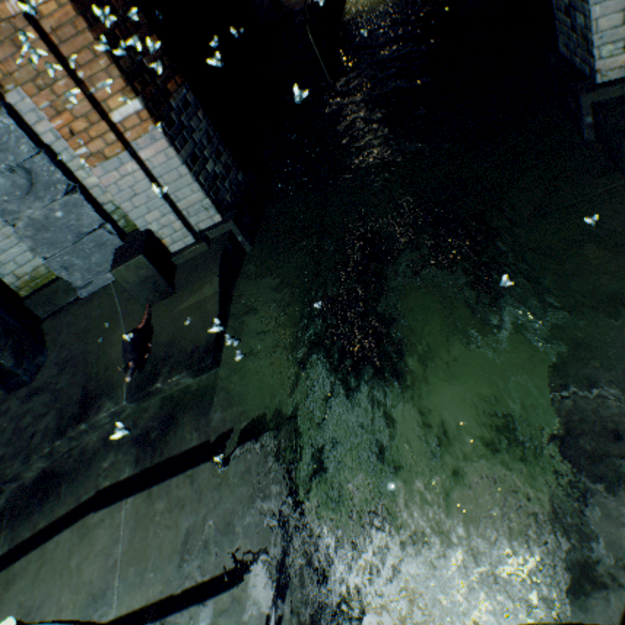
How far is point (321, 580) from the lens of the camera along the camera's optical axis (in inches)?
97.5

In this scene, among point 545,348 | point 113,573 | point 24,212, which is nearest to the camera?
point 545,348

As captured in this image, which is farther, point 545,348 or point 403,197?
point 403,197

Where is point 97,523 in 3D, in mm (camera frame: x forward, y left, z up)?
(3076, 1354, -1306)

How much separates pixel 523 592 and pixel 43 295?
4.32 meters

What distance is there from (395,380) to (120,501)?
192cm

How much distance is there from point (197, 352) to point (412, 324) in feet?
5.34

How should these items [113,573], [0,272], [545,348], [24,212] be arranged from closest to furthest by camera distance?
[545,348] < [113,573] < [24,212] < [0,272]

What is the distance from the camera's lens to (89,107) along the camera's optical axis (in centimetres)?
350

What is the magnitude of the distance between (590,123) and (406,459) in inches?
109

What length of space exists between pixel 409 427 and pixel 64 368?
3076 mm

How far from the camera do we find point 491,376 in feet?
9.04

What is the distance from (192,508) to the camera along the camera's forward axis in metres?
2.82

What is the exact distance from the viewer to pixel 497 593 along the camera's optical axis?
7.52 feet

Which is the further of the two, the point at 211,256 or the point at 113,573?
the point at 211,256

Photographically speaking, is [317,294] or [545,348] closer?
[545,348]

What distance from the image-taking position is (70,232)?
4.01 metres

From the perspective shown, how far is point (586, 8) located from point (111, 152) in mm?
3652

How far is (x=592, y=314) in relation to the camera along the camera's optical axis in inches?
101

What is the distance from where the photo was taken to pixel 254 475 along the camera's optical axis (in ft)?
9.36

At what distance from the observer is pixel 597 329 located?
2.49 metres

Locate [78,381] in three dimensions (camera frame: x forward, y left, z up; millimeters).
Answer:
(4031, 1986, -565)

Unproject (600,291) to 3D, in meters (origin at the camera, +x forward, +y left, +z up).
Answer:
(2.63, -1.62, 0.13)
